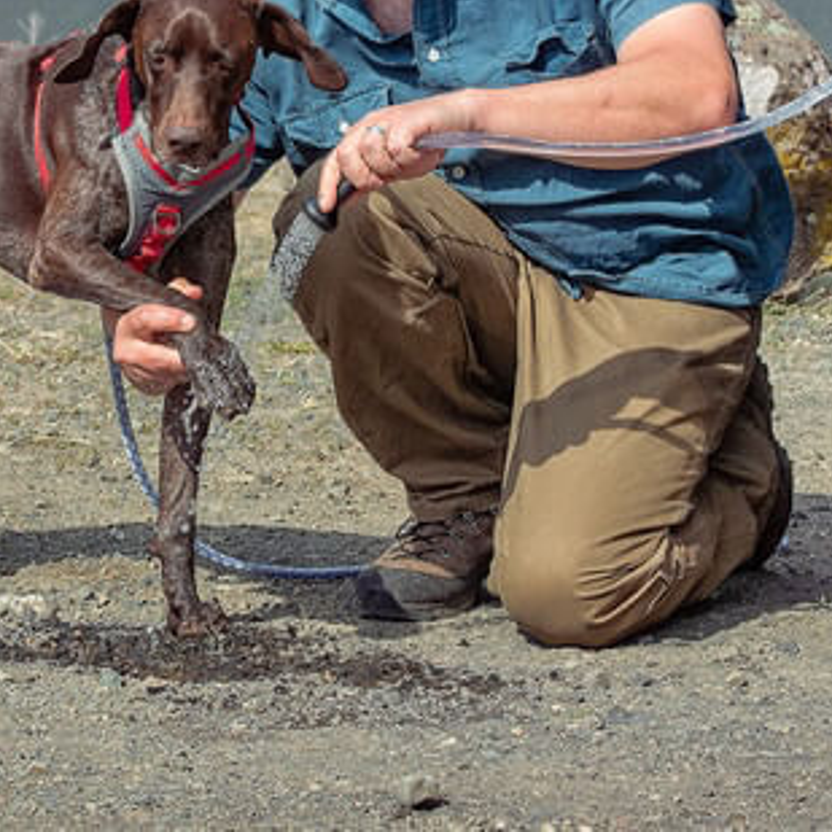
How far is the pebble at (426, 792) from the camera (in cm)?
409.8
